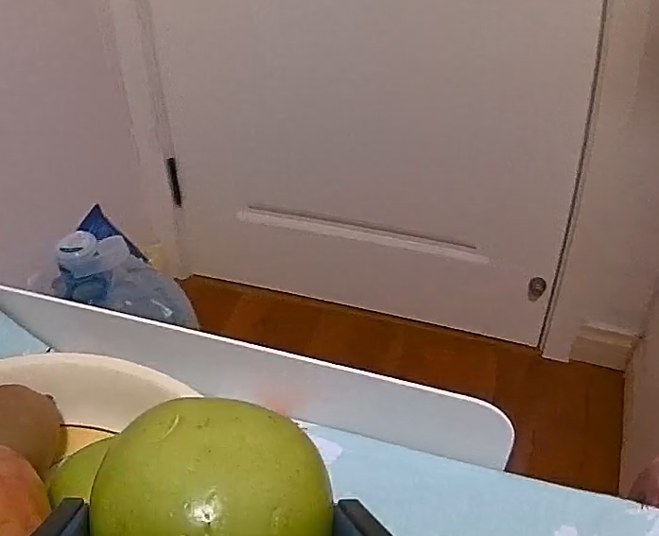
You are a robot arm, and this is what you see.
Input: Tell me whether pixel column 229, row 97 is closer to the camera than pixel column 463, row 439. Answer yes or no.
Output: no
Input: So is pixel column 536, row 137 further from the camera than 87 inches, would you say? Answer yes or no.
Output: no
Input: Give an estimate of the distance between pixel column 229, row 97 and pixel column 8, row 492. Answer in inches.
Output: about 44.7 inches
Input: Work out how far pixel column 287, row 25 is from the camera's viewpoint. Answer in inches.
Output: about 44.4 inches
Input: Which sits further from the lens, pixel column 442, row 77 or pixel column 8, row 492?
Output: pixel column 442, row 77
